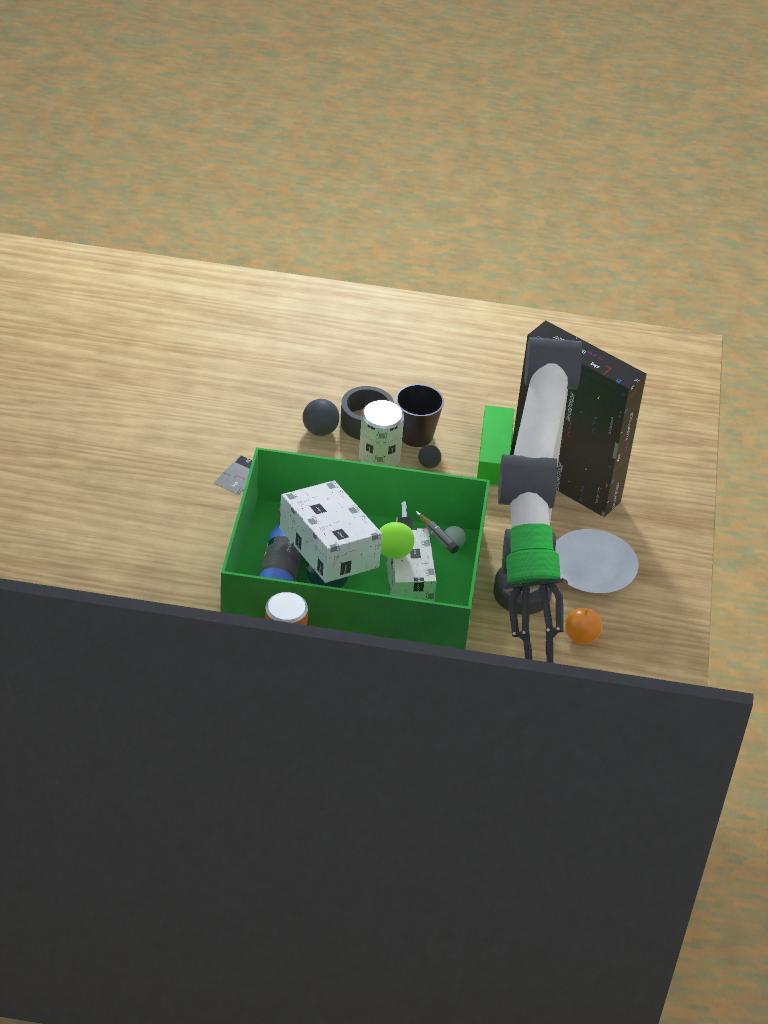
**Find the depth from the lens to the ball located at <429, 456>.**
3.48m.

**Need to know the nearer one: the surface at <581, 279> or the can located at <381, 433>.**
The can located at <381, 433>.

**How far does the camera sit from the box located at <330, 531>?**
3.15m.

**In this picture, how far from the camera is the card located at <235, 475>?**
3.46m.

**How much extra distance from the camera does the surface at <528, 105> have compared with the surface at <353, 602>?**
2.67m.

